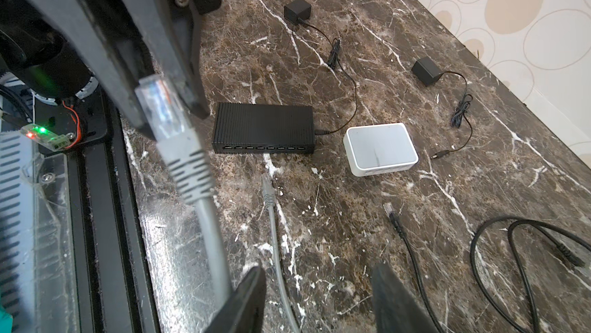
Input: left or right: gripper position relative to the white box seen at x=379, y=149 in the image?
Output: left
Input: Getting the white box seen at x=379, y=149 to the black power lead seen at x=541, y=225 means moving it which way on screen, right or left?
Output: right
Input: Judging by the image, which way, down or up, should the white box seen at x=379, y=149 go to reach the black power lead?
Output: down
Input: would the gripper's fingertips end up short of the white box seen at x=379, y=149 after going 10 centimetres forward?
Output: yes
